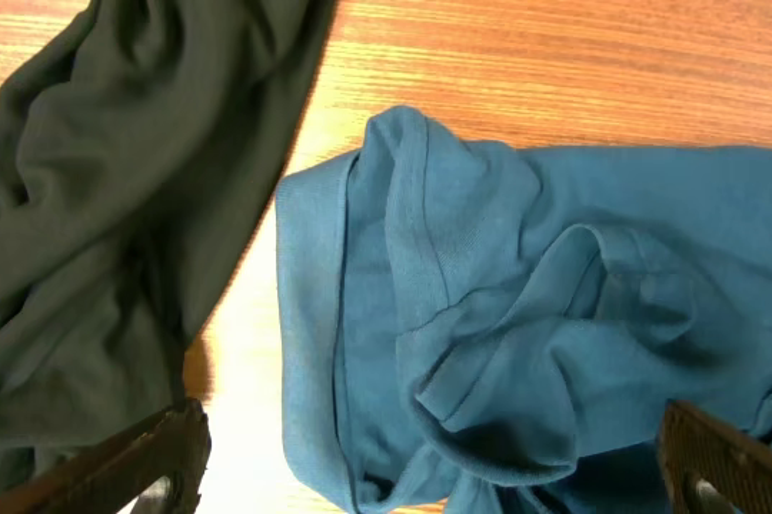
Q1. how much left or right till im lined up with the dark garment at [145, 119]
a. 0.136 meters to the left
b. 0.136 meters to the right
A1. a. 0.136 meters to the left

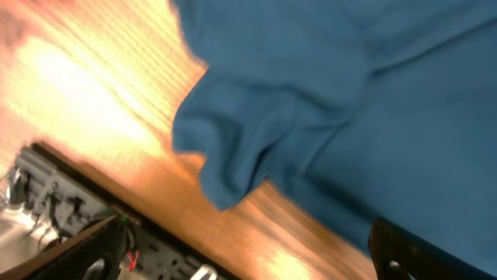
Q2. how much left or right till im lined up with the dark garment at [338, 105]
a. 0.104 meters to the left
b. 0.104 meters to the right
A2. b. 0.104 meters to the right

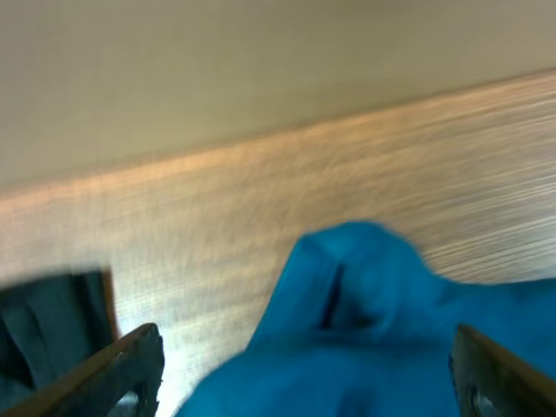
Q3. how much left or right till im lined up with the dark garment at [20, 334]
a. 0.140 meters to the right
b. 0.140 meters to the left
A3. b. 0.140 meters to the left

